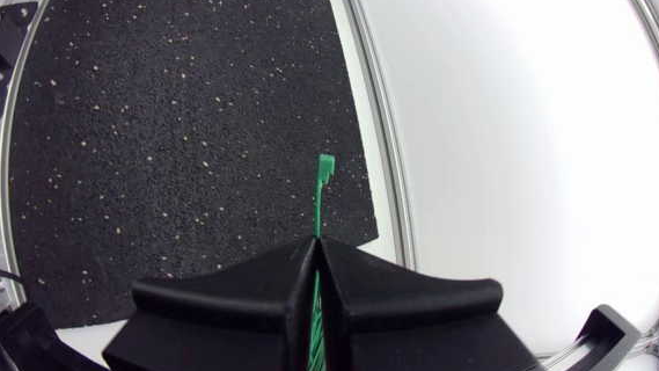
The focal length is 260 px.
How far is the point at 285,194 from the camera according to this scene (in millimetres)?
380

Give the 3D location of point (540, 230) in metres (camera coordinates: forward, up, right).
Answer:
(0.405, -0.098, 0.430)

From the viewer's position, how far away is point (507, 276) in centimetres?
45.6

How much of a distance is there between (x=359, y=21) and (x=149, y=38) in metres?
0.54

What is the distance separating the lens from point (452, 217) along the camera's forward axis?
54.7 centimetres

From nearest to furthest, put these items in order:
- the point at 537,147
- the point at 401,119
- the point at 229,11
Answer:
the point at 229,11 < the point at 537,147 < the point at 401,119

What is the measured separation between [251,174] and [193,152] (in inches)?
3.37

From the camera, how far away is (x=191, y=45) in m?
0.29

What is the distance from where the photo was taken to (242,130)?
1.118 feet

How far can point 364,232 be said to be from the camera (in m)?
0.50

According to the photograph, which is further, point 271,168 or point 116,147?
point 271,168

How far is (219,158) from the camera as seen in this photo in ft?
1.03

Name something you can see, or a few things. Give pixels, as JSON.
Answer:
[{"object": "green cable tie", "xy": [326, 166]}]

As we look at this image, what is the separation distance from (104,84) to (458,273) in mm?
729

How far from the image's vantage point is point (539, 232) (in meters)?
0.41

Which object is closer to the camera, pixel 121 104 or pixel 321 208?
pixel 121 104

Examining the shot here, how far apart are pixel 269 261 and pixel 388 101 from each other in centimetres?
60.4

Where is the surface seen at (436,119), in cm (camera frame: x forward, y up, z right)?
(55.1, 14.6, 24.3)
